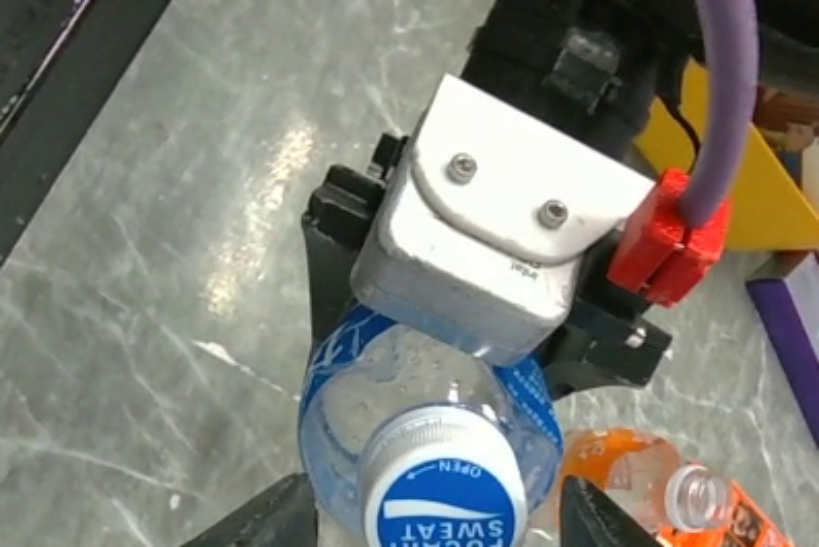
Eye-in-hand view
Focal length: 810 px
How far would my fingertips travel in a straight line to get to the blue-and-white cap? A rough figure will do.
1 cm
